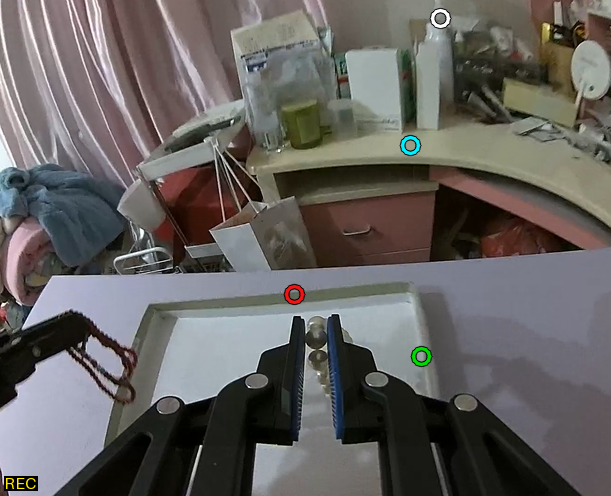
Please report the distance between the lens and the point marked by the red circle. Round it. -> 11 inches
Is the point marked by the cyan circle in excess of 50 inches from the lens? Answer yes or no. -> no
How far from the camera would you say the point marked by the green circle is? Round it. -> 9 inches
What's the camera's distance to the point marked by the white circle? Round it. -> 22 inches
